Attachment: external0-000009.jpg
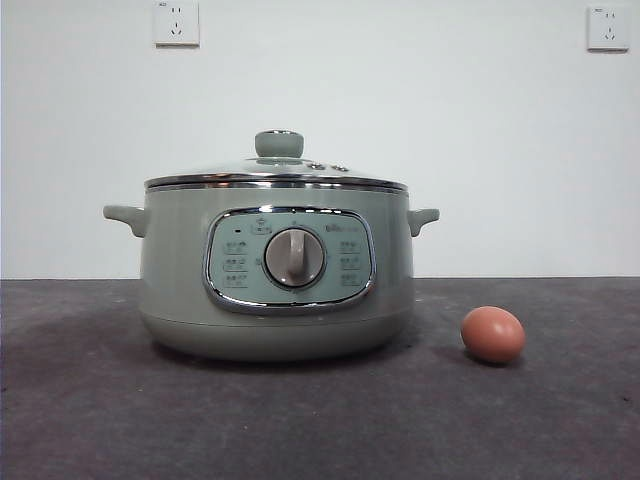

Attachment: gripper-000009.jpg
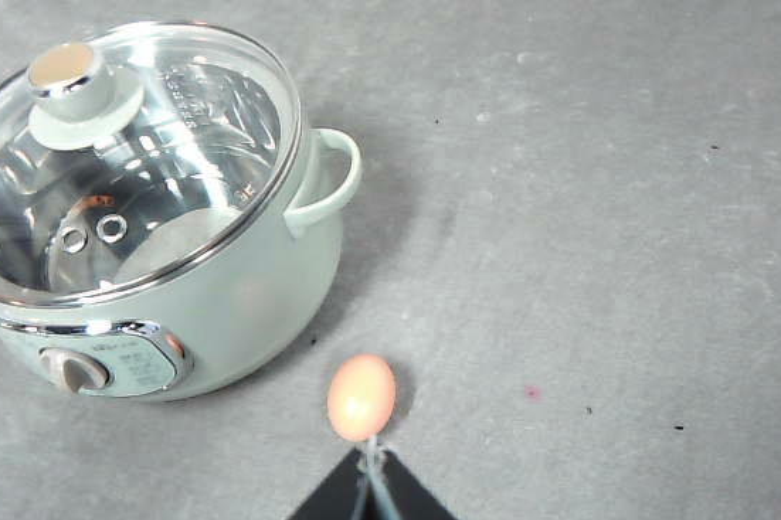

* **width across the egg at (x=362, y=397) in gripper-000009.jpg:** 0.044 m.
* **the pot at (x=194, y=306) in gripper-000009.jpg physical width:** 0.234 m.
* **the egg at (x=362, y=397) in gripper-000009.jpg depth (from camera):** 0.395 m.
